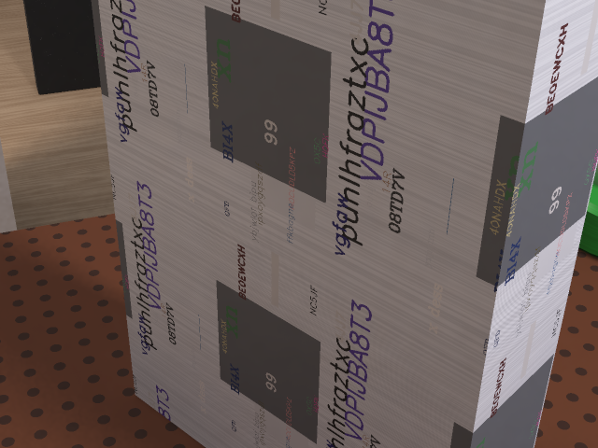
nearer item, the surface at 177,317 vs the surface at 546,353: the surface at 546,353
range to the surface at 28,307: 534 mm
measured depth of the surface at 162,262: 405 mm
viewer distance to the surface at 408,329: 314 mm
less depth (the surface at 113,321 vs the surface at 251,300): the surface at 251,300
